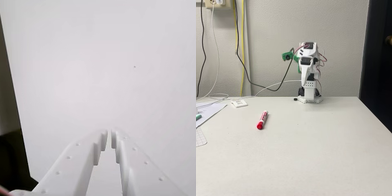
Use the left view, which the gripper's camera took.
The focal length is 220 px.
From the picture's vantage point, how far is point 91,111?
33.2cm

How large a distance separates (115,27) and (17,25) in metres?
0.24

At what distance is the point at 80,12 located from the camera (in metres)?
0.29

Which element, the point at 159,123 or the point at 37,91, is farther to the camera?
the point at 37,91

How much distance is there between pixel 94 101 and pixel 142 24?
0.13m

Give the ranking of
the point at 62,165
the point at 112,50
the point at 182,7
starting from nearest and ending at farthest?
the point at 62,165
the point at 182,7
the point at 112,50

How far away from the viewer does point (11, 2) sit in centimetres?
41.0

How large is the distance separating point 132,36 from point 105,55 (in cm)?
4.9

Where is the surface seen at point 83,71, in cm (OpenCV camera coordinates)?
(-2.2, -4.0, 32.0)

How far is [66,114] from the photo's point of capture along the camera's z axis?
38.4 centimetres

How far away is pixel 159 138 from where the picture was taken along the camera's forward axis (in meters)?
0.26

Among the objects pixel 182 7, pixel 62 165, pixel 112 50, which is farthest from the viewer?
pixel 112 50

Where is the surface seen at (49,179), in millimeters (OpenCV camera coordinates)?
(-20, 34, 90)

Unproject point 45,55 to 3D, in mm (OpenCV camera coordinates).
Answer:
(-92, -74, 380)

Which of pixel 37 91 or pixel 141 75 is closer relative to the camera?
pixel 141 75

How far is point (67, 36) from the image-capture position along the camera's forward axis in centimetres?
32.3

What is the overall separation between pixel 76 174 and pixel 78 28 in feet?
0.81

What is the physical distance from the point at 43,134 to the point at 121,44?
295 mm

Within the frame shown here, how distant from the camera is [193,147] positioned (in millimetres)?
228

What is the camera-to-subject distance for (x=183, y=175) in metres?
0.25

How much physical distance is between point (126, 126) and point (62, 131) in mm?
161

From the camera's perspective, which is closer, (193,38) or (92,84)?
(193,38)

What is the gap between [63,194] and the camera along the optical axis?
80 millimetres
